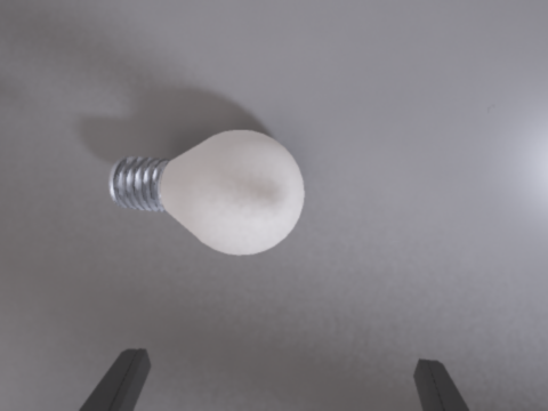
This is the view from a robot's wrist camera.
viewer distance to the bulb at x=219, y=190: 0.136 meters
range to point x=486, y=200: 0.165 meters
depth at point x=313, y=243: 0.201 meters
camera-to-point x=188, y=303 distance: 0.249 meters
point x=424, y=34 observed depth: 0.141 meters
